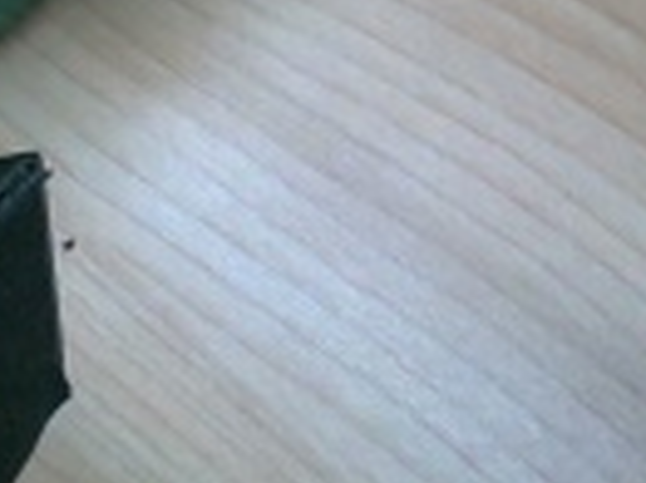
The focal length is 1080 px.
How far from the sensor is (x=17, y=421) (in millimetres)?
88

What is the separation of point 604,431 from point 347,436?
3.2 centimetres

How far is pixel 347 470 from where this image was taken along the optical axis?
0.449 feet

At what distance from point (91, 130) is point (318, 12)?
3.7cm

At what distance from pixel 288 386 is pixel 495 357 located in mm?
27

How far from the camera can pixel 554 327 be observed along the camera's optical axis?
0.14 meters

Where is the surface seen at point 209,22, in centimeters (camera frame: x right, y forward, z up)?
(-1.7, 16.1, 3.3)

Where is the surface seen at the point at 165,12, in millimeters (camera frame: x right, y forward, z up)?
(-24, 162, 35)

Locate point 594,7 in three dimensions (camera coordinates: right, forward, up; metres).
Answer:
(0.041, 0.158, 0.036)

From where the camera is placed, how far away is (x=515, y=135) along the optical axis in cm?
15.2

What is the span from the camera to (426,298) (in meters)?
0.14

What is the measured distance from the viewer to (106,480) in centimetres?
13.9

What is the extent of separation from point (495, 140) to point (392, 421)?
42 millimetres

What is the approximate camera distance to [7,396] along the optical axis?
0.09 meters

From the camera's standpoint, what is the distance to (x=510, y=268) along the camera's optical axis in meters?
0.14

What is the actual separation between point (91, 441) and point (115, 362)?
10 mm

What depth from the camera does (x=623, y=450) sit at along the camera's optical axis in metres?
0.14
